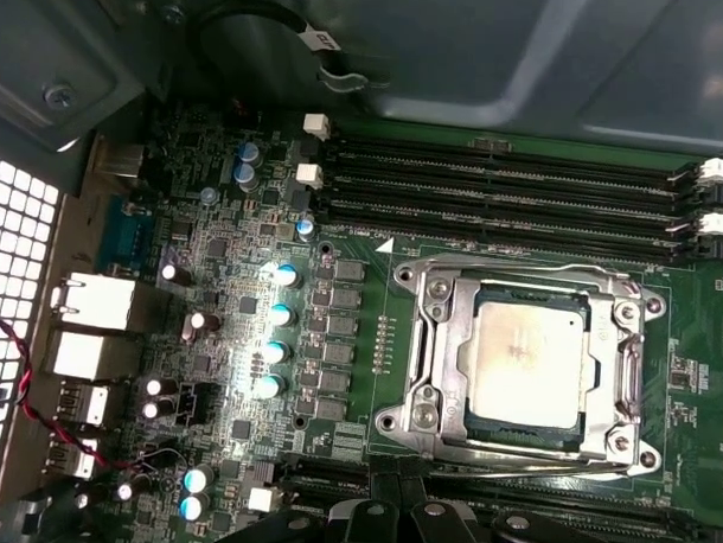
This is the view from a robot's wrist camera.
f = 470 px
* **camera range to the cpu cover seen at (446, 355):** 0.170 m.
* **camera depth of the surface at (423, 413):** 0.167 m.
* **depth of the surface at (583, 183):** 0.183 m.
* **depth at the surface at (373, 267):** 0.182 m.
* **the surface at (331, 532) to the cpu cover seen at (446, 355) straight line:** 0.085 m.
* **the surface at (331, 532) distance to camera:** 0.097 m.
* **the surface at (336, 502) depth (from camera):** 0.163 m.
